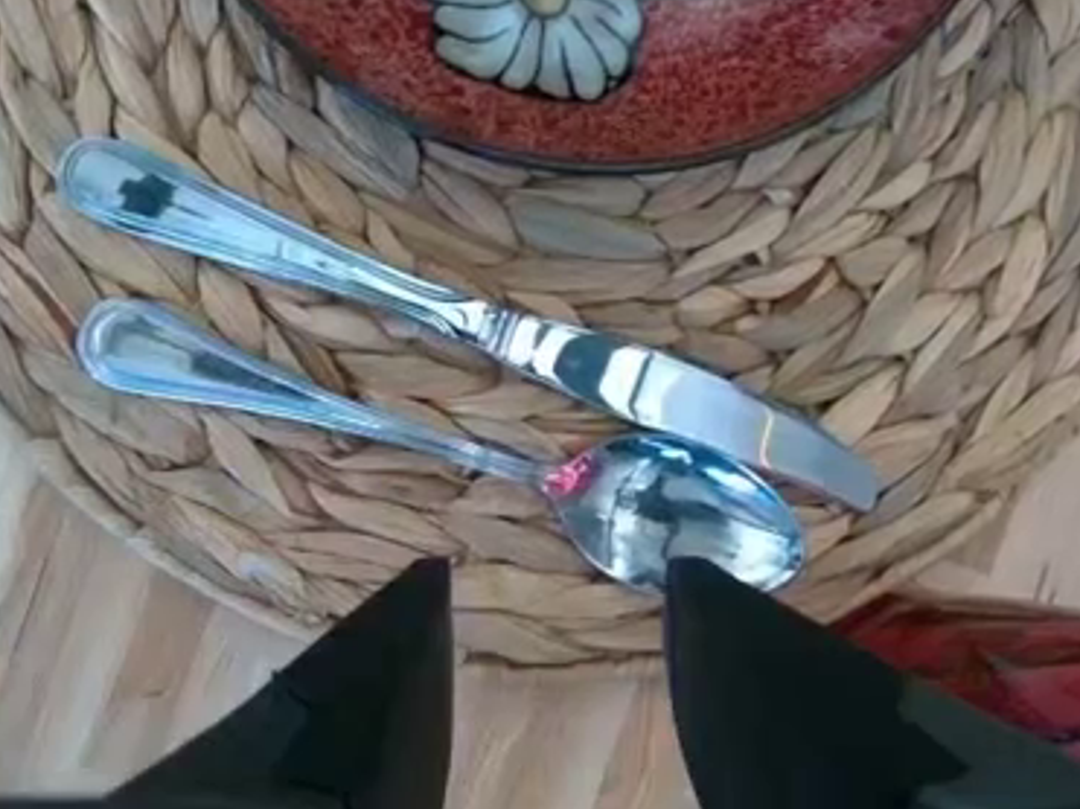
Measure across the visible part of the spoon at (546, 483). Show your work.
Actual span ≈ 17.6 cm
Edges: (82, 366), (804, 549)
Span in pixels = √((804 − 82)² + (549 − 366)²) = 745 px
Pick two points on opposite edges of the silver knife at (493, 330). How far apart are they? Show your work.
Actual span ≈ 21.6 cm
Edges: (63, 162), (876, 481)
Span in pixels = √((876 − 63)² + (481 − 162)²) = 873 px
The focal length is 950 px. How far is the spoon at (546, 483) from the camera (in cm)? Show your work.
Depth = focal length × actual span ÷ span in pixels = 950 × 17.6 ÷ 745 = 22.4 cm
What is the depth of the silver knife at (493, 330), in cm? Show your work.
Depth = focal length × actual span ÷ span in pixels = 950 × 21.6 ÷ 873 = 23.5 cm
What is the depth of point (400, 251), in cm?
23.6
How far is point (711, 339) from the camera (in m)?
0.24
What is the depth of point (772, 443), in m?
0.24
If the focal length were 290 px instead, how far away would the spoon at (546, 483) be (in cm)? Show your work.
Depth = focal length × actual span ÷ span in pixels = 290 × 17.6 ÷ 745 = 6.9 cm
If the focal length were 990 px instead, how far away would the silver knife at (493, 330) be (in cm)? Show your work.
Depth = focal length × actual span ÷ span in pixels = 990 × 21.6 ÷ 873 = 24.5 cm
